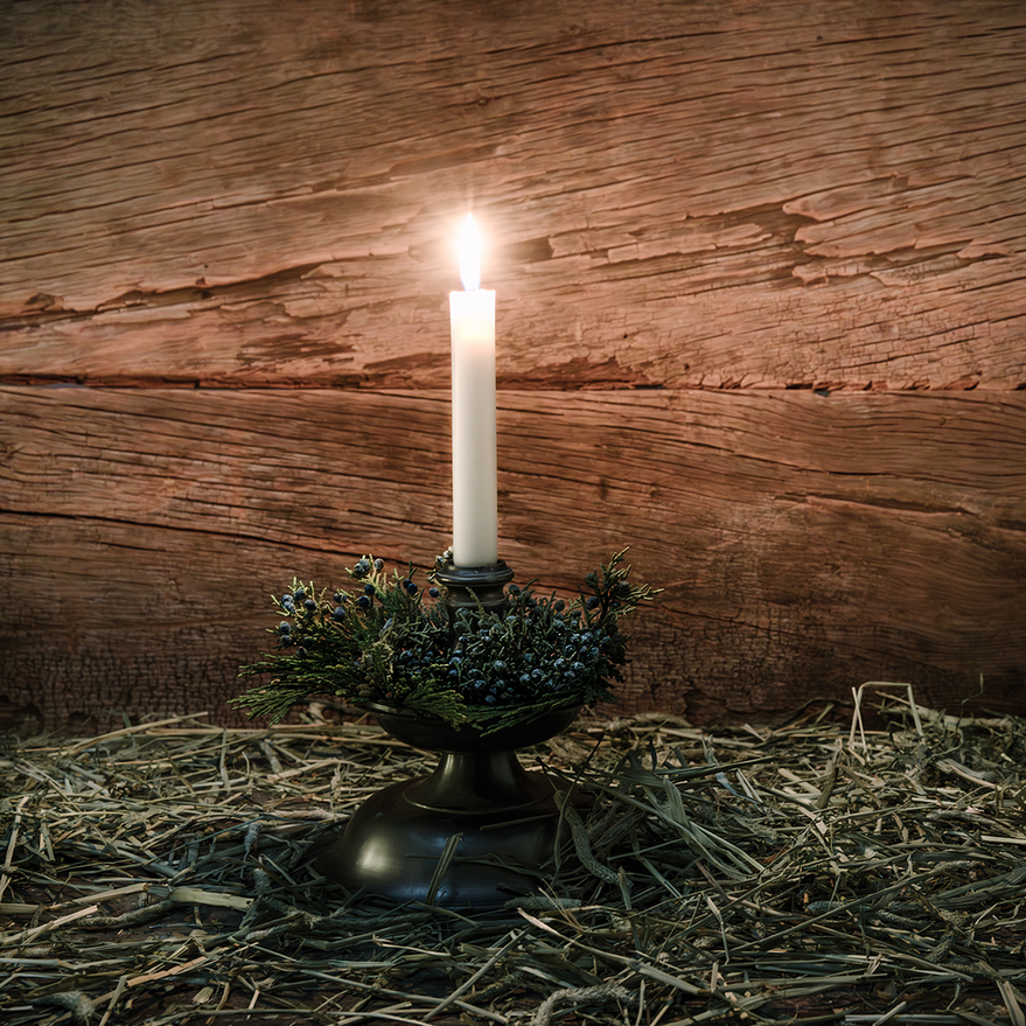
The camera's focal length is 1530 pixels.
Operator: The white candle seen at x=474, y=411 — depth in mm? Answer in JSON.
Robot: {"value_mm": 761}
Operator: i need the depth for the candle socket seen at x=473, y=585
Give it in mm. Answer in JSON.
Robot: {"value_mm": 759}
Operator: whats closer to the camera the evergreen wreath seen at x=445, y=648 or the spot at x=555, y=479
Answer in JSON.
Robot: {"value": "evergreen wreath seen at x=445, y=648"}
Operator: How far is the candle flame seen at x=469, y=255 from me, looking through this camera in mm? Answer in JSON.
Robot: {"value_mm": 781}
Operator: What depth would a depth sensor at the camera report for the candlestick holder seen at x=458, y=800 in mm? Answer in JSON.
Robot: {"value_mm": 763}
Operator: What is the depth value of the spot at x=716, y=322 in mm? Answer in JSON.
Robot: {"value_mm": 1019}
